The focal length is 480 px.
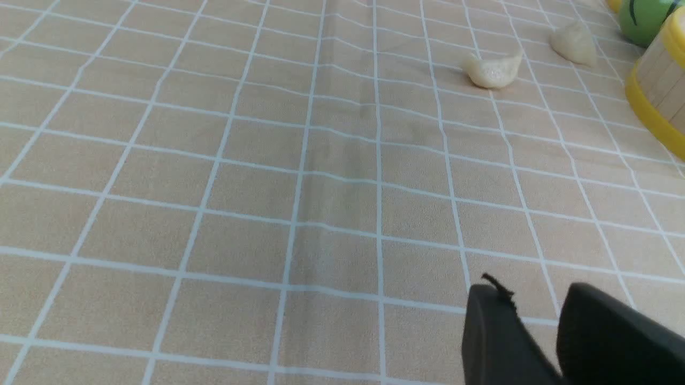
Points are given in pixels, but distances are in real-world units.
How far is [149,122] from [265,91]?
0.08 metres

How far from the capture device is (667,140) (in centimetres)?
38.8

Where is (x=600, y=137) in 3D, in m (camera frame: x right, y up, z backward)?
(0.198, 0.048, -0.378)

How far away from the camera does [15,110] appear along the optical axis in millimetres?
271

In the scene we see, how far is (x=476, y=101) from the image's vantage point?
37.8cm

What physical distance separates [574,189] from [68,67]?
33.8 centimetres

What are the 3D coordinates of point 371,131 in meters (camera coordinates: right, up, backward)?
(0.018, 0.045, -0.324)

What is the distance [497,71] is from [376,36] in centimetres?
10.7

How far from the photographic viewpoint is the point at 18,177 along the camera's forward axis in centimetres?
24.1

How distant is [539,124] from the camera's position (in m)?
0.37

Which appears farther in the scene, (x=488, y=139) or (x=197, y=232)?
(x=488, y=139)

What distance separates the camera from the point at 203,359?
0.657ft

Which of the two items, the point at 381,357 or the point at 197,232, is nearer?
the point at 381,357

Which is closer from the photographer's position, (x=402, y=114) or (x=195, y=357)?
(x=195, y=357)

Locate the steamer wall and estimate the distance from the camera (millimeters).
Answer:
(658, 91), 396 millimeters

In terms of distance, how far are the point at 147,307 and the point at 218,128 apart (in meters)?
0.12

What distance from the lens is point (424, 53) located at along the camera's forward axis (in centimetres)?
41.2

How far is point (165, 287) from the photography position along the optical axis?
0.716 feet

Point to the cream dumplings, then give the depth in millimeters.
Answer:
[492,70], 412 millimeters
